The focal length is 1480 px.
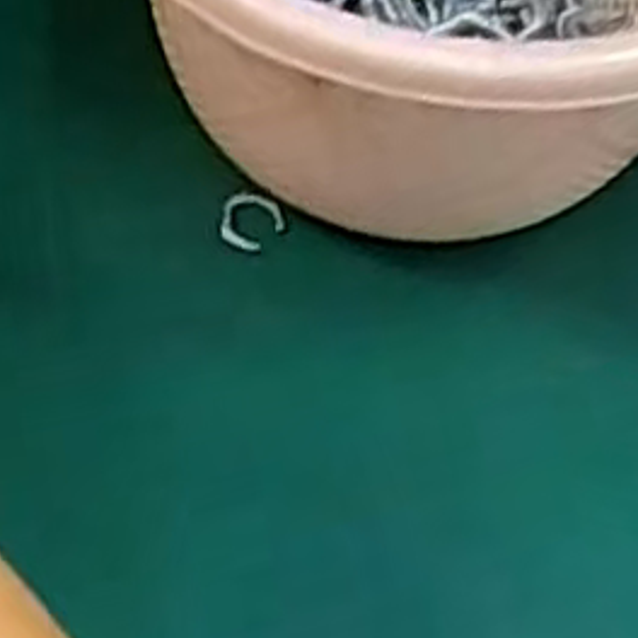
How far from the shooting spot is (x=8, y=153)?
0.34m

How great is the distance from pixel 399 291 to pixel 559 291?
0.112 feet

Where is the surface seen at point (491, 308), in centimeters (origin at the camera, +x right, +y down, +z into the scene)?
(3.7, -0.2, 31.8)

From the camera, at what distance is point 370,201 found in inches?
12.36

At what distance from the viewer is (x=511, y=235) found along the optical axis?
323 millimetres

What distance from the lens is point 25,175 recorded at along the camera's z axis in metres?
0.34

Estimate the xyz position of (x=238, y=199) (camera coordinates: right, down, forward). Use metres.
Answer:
(-0.018, -0.027, 0.327)

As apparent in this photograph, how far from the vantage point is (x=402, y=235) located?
0.32m

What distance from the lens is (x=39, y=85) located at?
34.7cm

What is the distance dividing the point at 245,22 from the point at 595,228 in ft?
0.36

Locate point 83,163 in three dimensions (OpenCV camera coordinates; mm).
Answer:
(-54, -35, 334)

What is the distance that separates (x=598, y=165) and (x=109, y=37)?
0.12 m

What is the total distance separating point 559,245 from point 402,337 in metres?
0.04

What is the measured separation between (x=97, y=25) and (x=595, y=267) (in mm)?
129

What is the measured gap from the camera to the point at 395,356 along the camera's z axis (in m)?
0.31

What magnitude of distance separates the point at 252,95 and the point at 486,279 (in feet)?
0.23

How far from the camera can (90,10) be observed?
350 mm

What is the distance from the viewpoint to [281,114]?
288 mm
